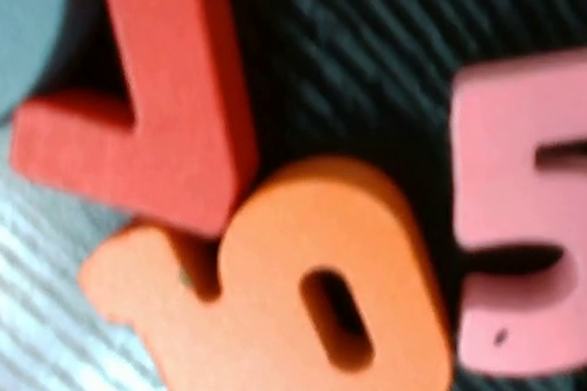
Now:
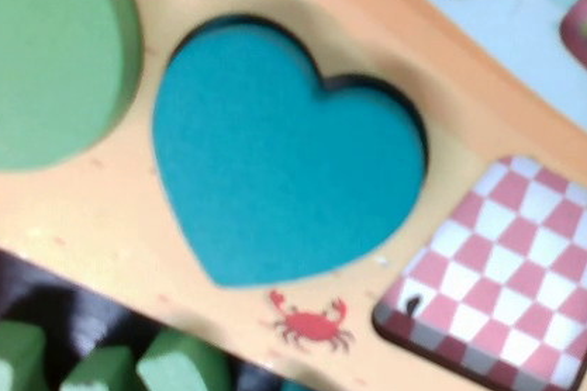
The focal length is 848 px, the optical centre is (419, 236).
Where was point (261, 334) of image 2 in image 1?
out of view
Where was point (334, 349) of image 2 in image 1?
out of view
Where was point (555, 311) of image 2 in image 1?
out of view
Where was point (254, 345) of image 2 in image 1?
out of view
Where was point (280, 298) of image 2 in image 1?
out of view
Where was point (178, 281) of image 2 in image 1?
out of view
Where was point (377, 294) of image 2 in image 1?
out of view
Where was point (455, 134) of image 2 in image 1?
out of view
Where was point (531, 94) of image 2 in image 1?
out of view
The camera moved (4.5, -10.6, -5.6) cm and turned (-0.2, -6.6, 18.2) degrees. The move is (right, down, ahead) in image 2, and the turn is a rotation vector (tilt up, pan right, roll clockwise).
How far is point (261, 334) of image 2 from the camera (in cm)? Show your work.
Match in image 1: out of view, so can't triangulate
Depth ≈ 13.0 cm
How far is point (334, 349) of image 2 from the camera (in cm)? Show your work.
Match in image 1: out of view, so can't triangulate
Depth ≈ 13.1 cm
